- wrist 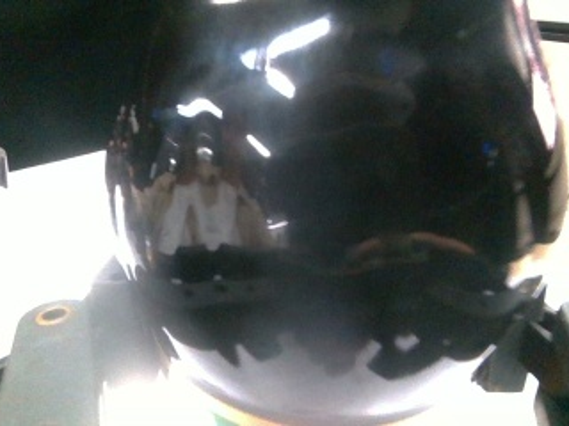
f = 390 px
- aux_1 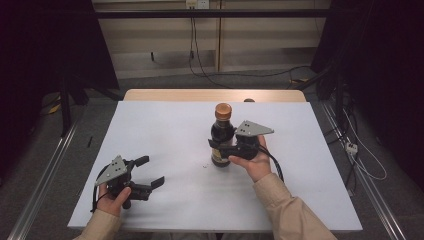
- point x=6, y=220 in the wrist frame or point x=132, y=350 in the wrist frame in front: Point x=132, y=350 in the wrist frame
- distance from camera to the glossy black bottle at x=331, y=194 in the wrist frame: 1.9 in
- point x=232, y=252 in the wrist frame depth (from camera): 2.1 in
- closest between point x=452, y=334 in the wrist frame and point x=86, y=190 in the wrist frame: Point x=452, y=334 in the wrist frame
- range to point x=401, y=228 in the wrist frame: 2.0 in
